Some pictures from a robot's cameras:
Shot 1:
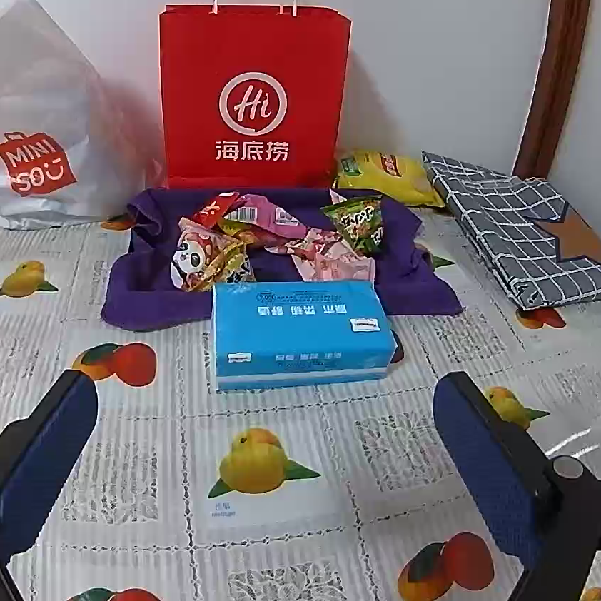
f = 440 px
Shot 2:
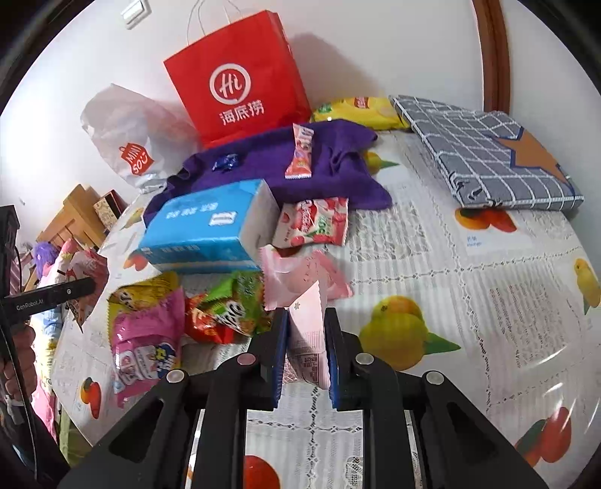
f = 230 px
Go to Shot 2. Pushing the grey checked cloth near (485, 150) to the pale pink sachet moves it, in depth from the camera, closer
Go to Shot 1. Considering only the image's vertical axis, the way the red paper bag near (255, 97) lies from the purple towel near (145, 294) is up.
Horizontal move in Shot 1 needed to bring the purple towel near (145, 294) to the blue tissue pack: right.
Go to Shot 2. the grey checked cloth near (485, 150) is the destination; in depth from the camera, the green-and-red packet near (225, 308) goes farther
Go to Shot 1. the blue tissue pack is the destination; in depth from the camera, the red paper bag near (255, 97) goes closer
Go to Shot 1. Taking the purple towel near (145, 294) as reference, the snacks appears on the right side in the photo.
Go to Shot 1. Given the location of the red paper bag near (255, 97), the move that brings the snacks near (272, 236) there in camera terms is 2 centimetres to the left, 17 centimetres up and 1 centimetre forward.
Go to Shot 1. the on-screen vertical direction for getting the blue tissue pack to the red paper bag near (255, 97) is up
